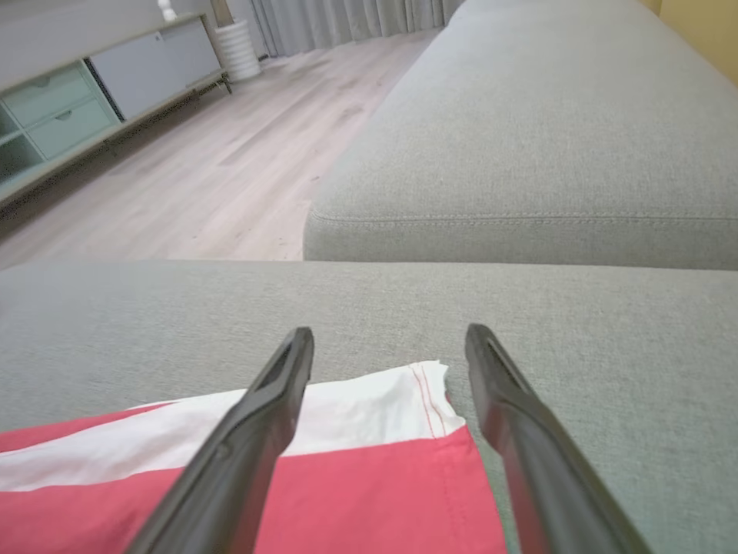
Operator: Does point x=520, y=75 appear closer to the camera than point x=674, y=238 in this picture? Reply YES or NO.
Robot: NO.
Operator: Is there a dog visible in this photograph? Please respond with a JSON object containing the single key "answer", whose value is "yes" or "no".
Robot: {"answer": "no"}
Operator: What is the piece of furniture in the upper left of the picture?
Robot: A low cabinet
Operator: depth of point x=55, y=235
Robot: About 156.5 cm.
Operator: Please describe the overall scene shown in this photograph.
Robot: The photograph shows an indoor living space with pale wooden flooring, seen from just behind a pair of dark gripper fingers. Grey upholstered furniture fills much of the view, and a red and white striped cloth lies on it in the foreground. Furniture and a grey curtain are visible in the background.
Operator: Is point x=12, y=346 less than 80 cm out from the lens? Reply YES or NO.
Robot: YES.
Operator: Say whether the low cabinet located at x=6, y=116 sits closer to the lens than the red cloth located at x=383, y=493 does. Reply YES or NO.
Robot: NO.
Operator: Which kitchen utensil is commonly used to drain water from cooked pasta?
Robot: A colander
